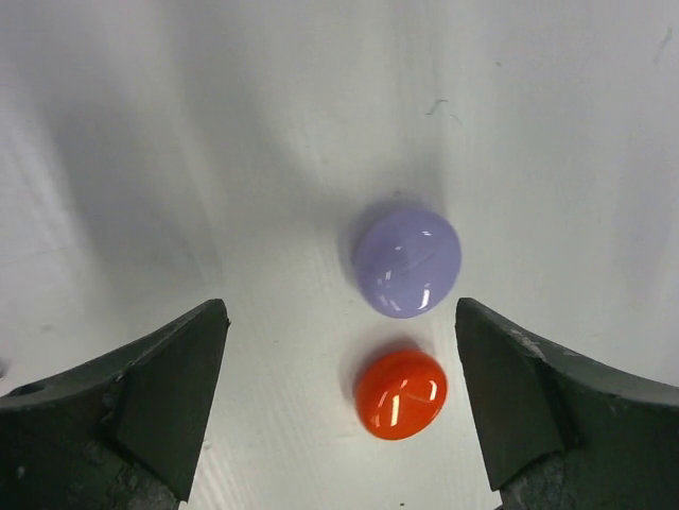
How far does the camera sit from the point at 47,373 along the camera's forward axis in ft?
0.480

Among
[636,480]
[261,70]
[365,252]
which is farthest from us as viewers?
[365,252]

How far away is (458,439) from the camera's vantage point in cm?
26.0

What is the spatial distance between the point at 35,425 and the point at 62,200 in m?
0.095

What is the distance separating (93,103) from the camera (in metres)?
0.123

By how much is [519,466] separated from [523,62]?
6.21 inches

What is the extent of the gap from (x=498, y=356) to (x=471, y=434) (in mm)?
183

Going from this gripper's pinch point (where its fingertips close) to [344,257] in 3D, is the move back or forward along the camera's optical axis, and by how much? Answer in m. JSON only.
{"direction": "forward", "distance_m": 0.028}

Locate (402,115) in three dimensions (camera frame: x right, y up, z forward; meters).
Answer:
(0.022, 0.055, 0.163)

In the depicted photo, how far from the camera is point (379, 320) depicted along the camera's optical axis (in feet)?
0.647

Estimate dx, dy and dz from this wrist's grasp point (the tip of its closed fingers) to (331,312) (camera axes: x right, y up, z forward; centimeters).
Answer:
(-0.4, -0.7, 3.6)

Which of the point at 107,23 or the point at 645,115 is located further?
the point at 645,115

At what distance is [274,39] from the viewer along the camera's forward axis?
13.6 centimetres

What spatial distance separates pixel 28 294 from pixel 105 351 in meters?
0.032

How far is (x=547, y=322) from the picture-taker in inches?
9.84

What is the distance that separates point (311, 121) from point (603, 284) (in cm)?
21.5

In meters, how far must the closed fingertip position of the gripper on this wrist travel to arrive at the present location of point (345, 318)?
0.041

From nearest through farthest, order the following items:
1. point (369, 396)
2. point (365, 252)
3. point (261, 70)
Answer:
1. point (261, 70)
2. point (365, 252)
3. point (369, 396)

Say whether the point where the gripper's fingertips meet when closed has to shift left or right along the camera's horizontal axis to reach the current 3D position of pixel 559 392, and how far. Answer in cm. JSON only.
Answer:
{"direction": "right", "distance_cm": 4.3}

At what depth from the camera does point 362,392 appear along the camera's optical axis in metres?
0.199

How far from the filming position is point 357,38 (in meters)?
0.145

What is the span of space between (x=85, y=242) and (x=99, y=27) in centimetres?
6.6

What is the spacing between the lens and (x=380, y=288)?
0.561 feet

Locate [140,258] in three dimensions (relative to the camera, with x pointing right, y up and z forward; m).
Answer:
(-0.072, -0.002, 0.145)

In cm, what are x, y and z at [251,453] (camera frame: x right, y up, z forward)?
(-4.5, -9.6, 19.8)

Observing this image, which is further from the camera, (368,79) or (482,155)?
(482,155)

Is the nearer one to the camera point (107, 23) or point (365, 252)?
point (107, 23)
